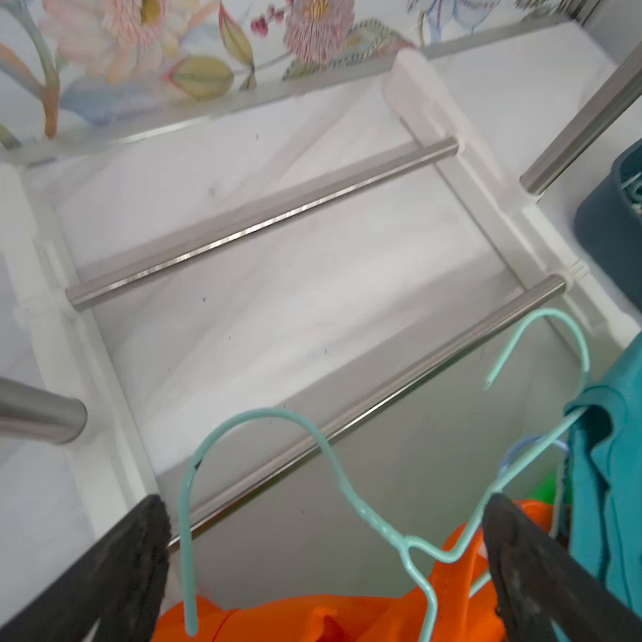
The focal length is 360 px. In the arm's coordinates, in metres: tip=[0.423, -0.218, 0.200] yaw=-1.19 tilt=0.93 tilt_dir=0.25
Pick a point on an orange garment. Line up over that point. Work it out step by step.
Orange garment: pixel (316, 618)
Spot straight below the gripper: (287, 507)
Gap right in the picture ≈ 0.006 m
Gap up in the picture ≈ -0.035 m
Picture right, in the arm's axes = (cos(yaw), sin(yaw)) = (cos(-1.19), sin(-1.19)) = (0.372, -0.928)
Picture up, in the arm's axes = (-sin(yaw), cos(yaw)) = (0.928, 0.372)
Move = gap right · picture right + gap up · picture up = 0.006 · (0.372, -0.928) + (-0.035) · (0.928, 0.372) = (-0.030, -0.019) m
New position = tip + move = (0.423, -0.218) + (-0.030, -0.019) = (0.393, -0.237) m
Length of the move = √((-0.030)² + (-0.019)²) = 0.036 m
Lined up already (within 0.02 m)? 0.036 ≥ 0.02, so no
